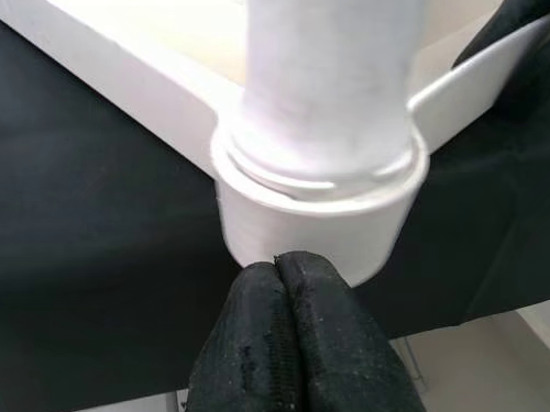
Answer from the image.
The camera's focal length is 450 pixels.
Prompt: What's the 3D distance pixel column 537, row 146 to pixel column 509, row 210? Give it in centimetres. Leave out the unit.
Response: 3.4

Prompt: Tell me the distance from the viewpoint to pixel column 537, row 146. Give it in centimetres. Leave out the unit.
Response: 22.0

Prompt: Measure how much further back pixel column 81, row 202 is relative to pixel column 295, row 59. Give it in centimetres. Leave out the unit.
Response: 11.2

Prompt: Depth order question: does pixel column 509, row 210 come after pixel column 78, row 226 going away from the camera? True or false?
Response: true

